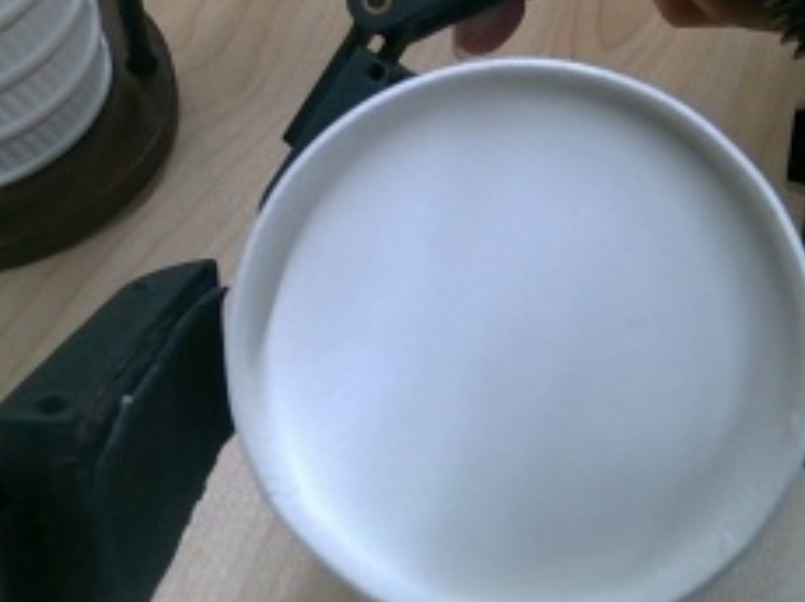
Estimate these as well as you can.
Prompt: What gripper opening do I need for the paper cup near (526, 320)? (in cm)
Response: Approx. 5.4 cm.

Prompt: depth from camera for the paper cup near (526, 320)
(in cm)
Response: Approx. 7.3 cm.

